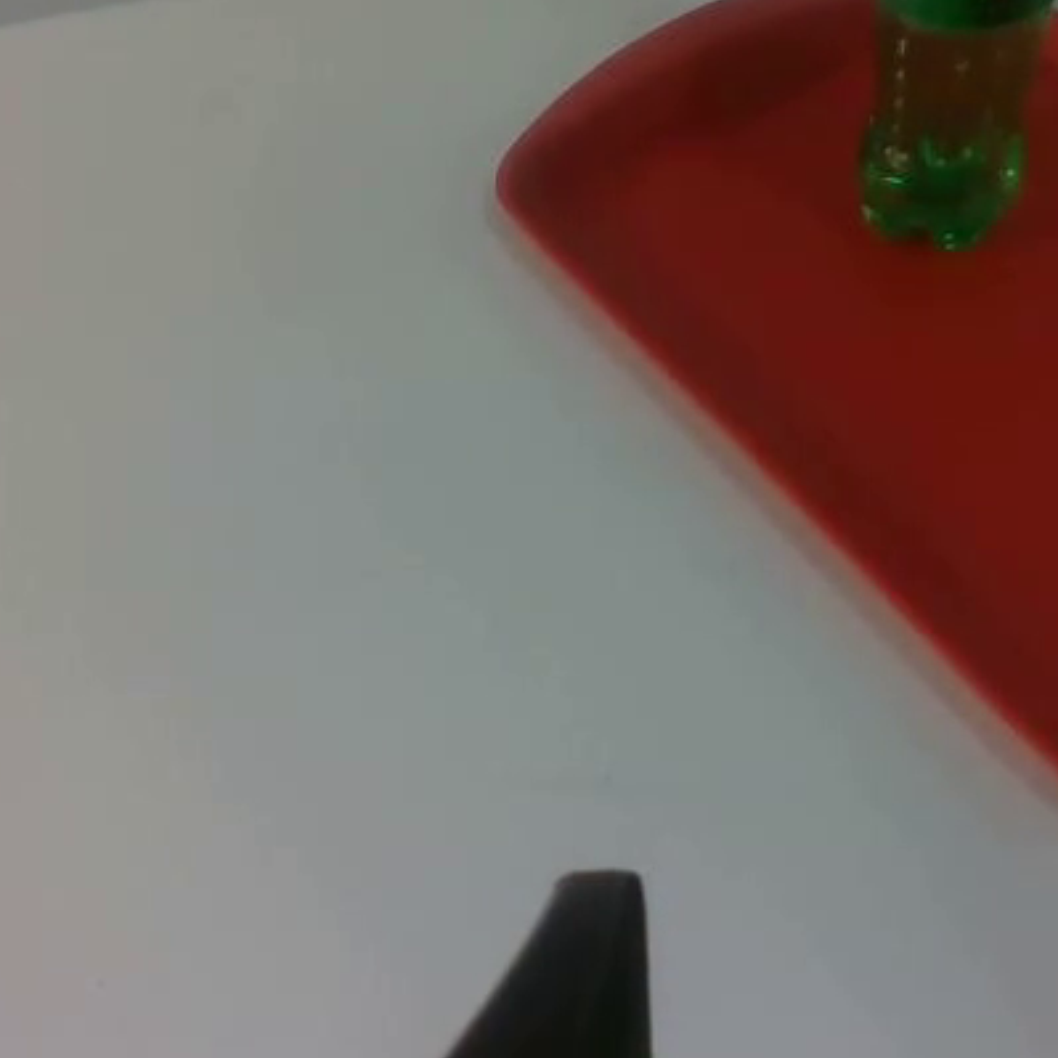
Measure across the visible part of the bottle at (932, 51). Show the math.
True span ≈ 5.4 cm
Opposite edges: (875, 45), (1036, 62)
Apparent span = √((1036 - 875)² + (62 - 45)²) = 162 px
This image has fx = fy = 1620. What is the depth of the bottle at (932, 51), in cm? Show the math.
Depth = focal length × true span / apparent span = 1620 × 5.4 / 162 = 54.0 cm
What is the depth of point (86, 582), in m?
0.500
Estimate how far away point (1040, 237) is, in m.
0.612
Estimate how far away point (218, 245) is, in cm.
60.7
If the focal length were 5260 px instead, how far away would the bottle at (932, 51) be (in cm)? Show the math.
Depth = focal length × true span / apparent span = 5260 × 5.4 / 162 = 175.3 cm
